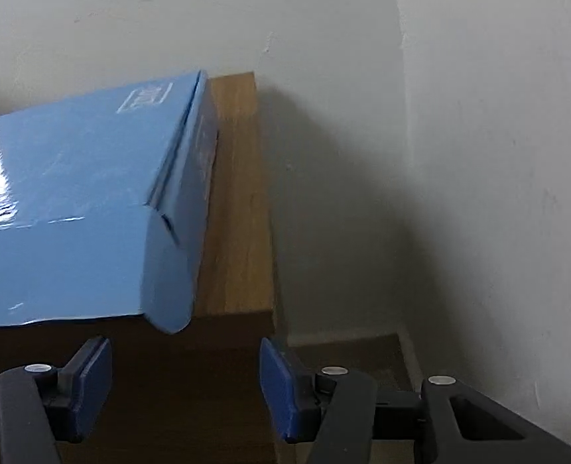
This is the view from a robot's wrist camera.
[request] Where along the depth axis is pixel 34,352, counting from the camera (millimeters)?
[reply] 238 mm or so.
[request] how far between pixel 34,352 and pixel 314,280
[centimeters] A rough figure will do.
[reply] 57 cm
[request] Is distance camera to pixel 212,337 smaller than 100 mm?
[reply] No.
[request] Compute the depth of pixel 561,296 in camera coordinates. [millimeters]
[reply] I'd say 311 mm.
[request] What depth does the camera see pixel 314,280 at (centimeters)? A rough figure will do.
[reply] Its depth is about 78 cm.
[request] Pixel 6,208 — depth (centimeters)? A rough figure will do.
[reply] About 22 cm.
